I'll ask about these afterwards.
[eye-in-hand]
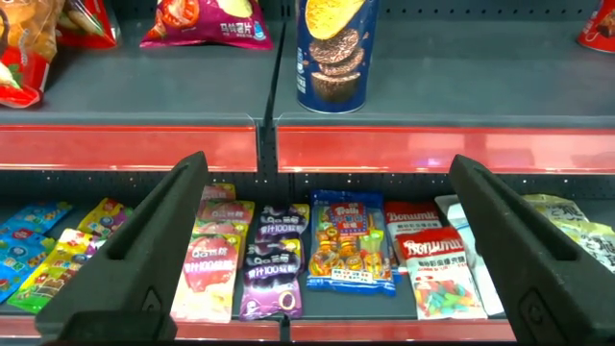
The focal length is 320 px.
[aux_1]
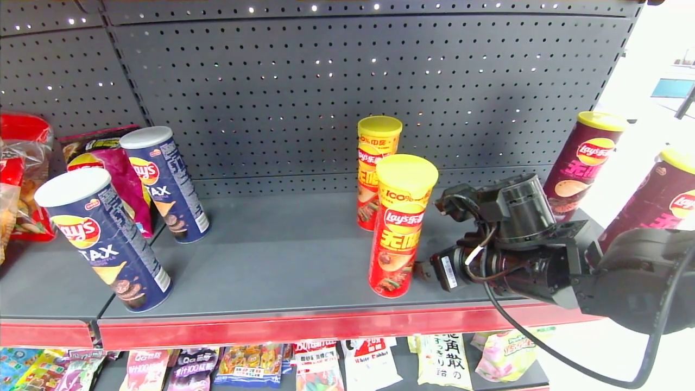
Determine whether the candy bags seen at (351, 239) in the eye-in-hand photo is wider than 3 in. yes
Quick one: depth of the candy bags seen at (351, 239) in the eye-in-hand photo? Roughly 24.7 in.
